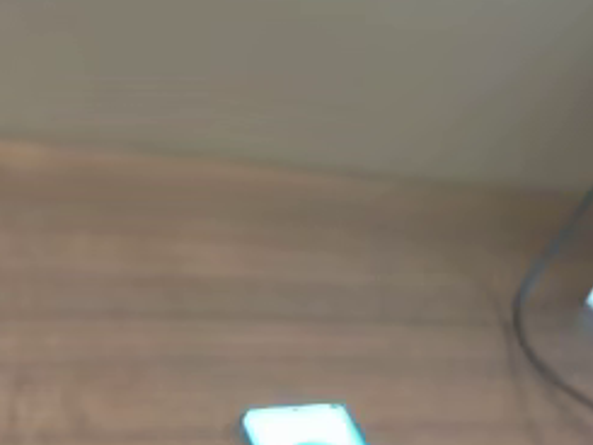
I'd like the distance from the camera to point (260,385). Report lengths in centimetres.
48.9 cm.
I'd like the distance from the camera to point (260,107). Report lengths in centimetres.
72.2 cm.
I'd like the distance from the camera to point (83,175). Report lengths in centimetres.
63.3 cm.
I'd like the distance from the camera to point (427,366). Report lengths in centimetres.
56.3 cm.
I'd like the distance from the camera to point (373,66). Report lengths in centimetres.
74.2 cm.
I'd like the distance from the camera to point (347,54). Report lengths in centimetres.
72.4 cm.
